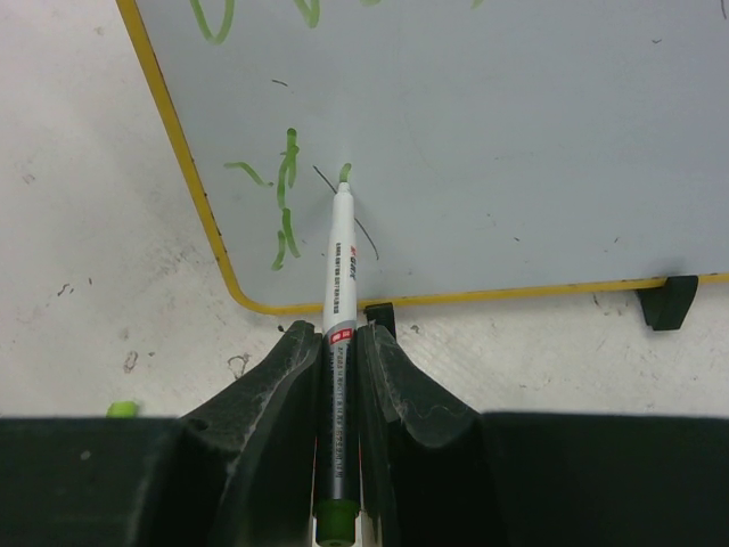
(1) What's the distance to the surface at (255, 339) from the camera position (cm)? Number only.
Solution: 26.3
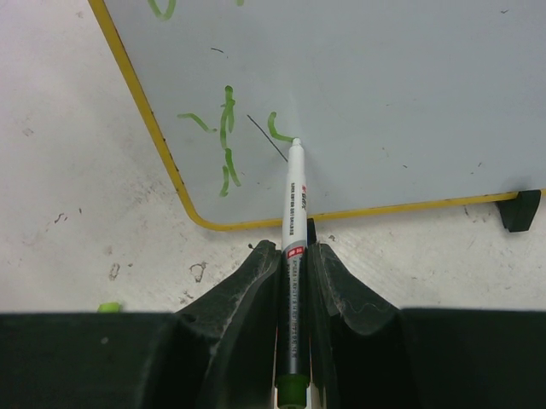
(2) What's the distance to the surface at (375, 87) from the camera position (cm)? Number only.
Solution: 17.2
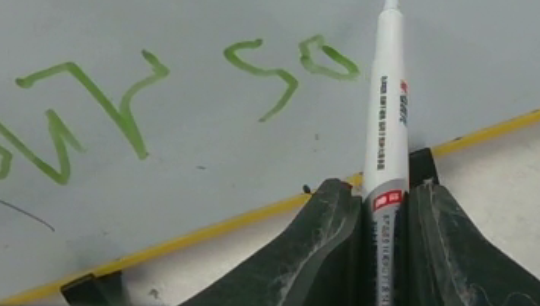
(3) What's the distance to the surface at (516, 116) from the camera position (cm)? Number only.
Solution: 25.4
